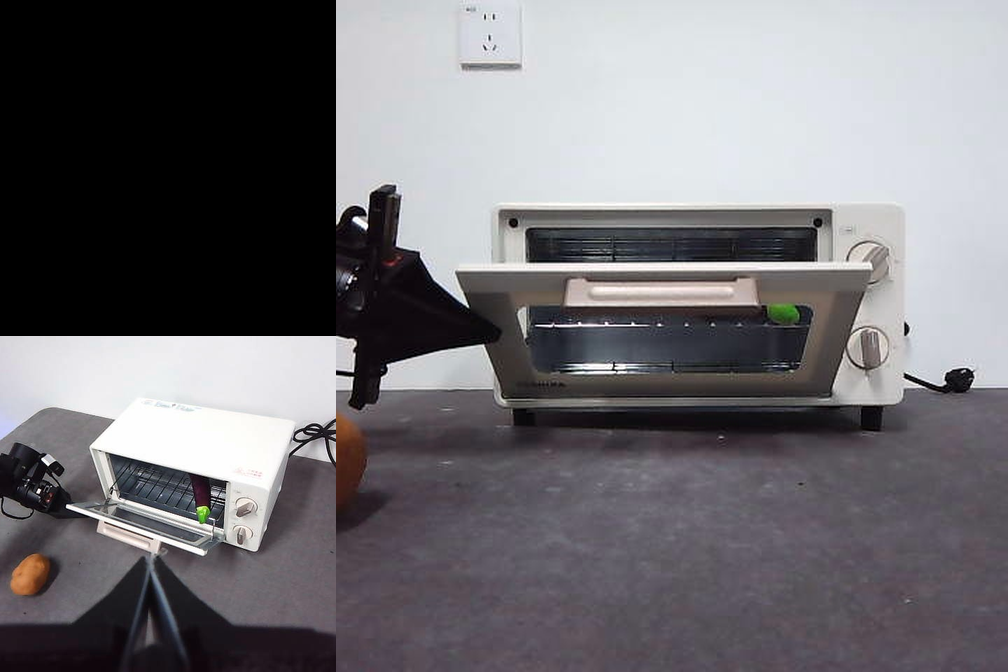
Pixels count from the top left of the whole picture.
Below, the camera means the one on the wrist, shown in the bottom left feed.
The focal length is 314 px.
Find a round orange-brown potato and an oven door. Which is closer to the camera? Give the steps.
Round orange-brown potato: at (30, 575), depth ≈ 62.1 cm
Oven door: at (146, 519), depth ≈ 72.4 cm
Compare the depths: 62.1 < 72.4
Closer: round orange-brown potato
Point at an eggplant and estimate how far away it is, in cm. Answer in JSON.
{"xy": [201, 492], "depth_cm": 60.9}
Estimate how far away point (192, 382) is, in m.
0.858
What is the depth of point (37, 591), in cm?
65.1
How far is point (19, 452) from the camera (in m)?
0.629
